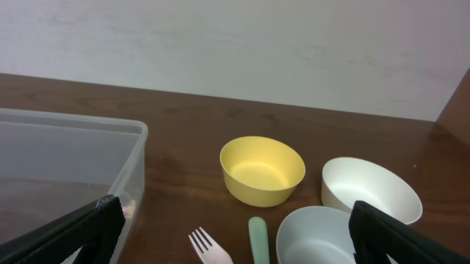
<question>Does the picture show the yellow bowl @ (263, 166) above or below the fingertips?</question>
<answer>Above.</answer>
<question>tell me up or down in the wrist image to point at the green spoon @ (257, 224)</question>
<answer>Down.</answer>
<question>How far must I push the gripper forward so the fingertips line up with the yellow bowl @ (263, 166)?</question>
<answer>Approximately 260 millimeters.</answer>
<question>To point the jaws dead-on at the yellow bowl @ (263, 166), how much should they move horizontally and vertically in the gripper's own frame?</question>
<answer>48 millimeters to the right / 143 millimeters down.</answer>
